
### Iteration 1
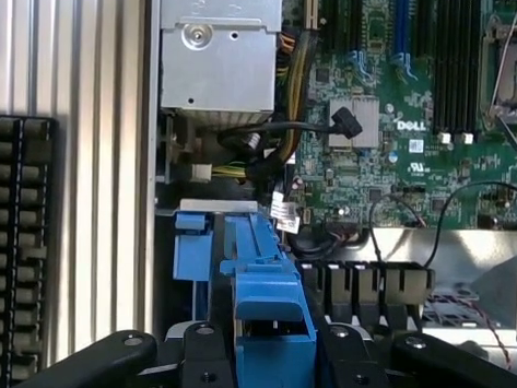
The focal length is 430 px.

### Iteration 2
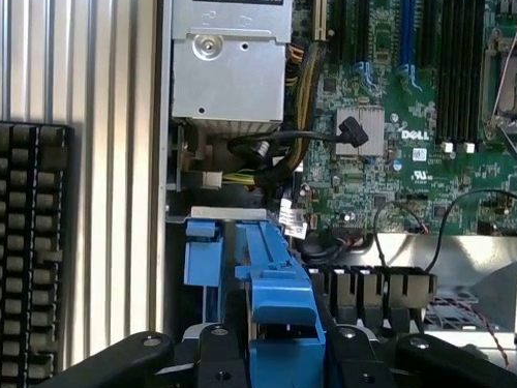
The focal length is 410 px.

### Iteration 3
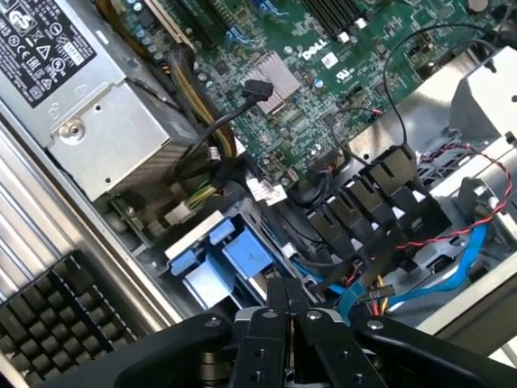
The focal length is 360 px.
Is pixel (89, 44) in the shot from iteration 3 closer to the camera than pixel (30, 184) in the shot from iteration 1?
Yes.
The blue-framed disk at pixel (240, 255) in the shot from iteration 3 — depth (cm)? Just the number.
22.6
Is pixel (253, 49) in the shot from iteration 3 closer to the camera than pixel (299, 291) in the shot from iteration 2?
No.
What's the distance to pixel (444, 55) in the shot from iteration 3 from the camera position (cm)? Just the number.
34.8
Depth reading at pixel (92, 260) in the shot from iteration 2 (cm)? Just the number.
38.9
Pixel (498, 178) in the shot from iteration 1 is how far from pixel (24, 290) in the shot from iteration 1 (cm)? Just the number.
43.8
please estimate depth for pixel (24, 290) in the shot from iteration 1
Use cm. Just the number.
36.0
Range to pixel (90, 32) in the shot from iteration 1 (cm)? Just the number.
38.6
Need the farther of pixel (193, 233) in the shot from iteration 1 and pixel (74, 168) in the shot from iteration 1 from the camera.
pixel (74, 168) in the shot from iteration 1
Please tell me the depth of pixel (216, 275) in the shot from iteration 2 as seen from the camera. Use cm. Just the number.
24.4
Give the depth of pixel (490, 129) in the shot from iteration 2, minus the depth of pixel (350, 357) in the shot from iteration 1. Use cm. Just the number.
29.1
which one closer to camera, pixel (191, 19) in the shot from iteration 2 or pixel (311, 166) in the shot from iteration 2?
pixel (191, 19) in the shot from iteration 2
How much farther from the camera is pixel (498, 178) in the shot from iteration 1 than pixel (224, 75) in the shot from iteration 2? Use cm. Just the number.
18.5
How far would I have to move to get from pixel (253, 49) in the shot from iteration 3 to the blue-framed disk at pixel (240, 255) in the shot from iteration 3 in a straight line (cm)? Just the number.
22.1
